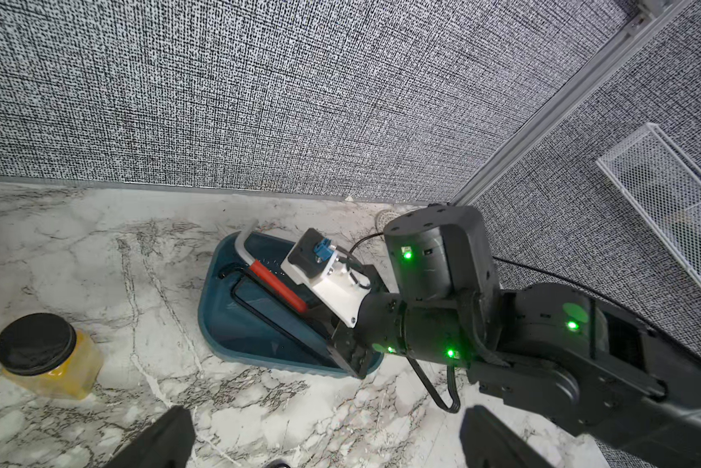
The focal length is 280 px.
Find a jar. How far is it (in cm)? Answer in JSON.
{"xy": [49, 357], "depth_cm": 21.1}
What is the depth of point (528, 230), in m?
0.67
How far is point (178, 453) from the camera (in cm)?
8.6
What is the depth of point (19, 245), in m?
0.33
